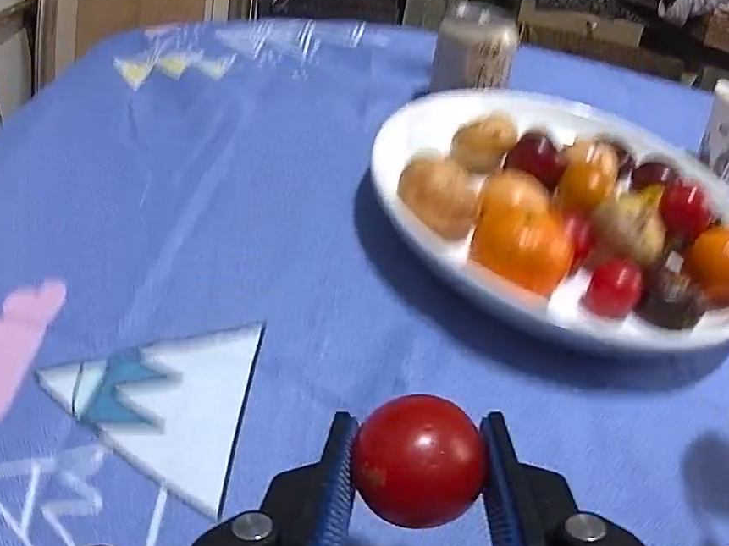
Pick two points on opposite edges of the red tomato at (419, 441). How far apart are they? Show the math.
True span ≈ 2.9 cm
Opposite edges: (419, 394), (419, 528)
Span in the image = 528 − 394 = 134 px
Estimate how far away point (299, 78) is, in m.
0.436
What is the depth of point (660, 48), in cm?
123.3
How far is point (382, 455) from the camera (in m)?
0.103
